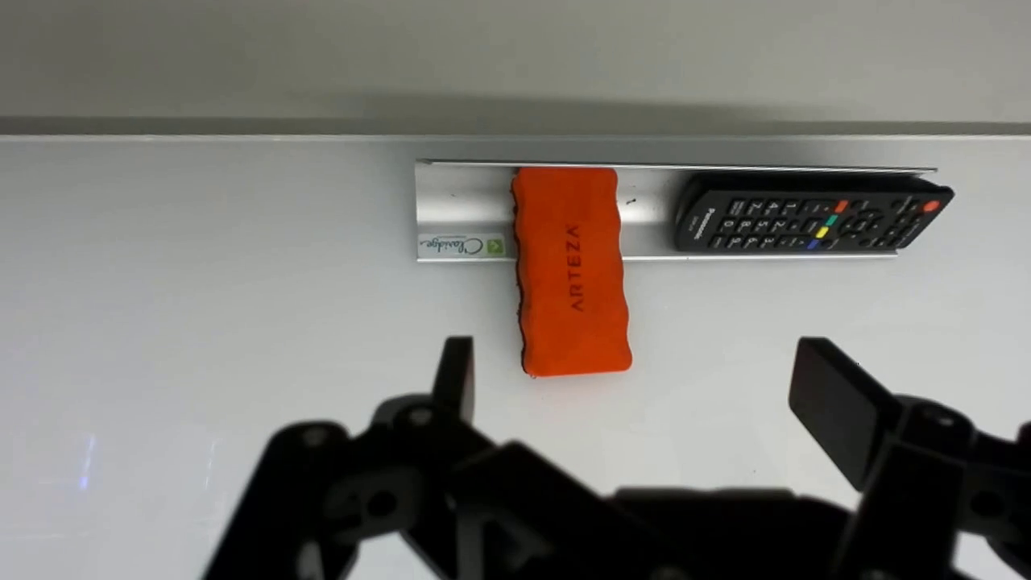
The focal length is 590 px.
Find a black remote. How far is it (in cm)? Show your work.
Pixel: (760, 214)
Endpoints: (677, 213), (934, 216)
Apparent span = √((934 - 677)² + (216 - 213)²) = 257 px
True span ≈ 16.2 cm
Depth = focal length · true span / apparent span = 590 · 16.2 / 257 = 37.2 cm
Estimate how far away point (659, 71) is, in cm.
44.5
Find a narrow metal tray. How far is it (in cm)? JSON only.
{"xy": [463, 188], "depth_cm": 33.6}
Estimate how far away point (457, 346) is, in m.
0.147
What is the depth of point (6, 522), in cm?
30.5
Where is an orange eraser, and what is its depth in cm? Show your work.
Pixel: (574, 315)
Endpoints: (563, 167), (577, 373)
Apparent span = √((577 - 563)² + (373 - 167)²) = 206 px
True span ≈ 10.8 cm
Depth = focal length · true span / apparent span = 590 · 10.8 / 206 = 30.9 cm
